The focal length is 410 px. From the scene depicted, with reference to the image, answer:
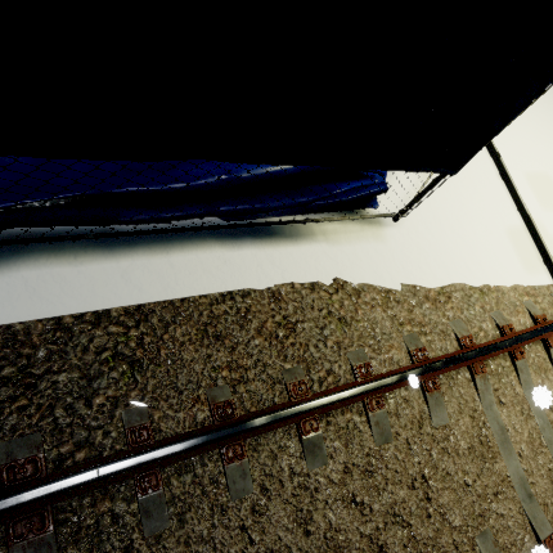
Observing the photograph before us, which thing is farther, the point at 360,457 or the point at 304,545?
the point at 360,457

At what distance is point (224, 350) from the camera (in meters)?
3.44

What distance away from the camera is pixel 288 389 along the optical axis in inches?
133

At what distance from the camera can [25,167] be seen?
11.6 ft

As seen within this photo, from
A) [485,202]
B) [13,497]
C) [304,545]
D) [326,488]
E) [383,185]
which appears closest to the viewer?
[13,497]

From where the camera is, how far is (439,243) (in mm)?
4998

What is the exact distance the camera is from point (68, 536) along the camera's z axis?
2.61m

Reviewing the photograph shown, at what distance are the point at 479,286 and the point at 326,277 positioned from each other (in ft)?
7.19

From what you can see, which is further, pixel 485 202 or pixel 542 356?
pixel 485 202

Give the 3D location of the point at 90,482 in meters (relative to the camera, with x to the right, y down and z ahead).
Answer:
(-1.09, 1.24, 2.58)

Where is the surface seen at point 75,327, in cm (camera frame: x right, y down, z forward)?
(-144, 38, 322)

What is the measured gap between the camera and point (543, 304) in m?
5.18

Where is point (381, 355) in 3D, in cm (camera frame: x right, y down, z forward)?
(103, 77, 388)

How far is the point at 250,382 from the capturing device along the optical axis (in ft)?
11.0

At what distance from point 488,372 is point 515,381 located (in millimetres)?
431

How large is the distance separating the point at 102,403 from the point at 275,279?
69.6 inches

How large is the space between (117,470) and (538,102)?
886cm

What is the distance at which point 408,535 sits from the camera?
3258mm

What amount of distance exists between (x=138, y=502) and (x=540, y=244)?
5.94 m

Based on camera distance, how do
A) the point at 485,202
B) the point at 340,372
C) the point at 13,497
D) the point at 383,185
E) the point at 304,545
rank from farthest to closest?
the point at 485,202 → the point at 383,185 → the point at 340,372 → the point at 304,545 → the point at 13,497

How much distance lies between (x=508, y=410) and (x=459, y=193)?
2998 mm

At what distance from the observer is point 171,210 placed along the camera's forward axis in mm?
3812
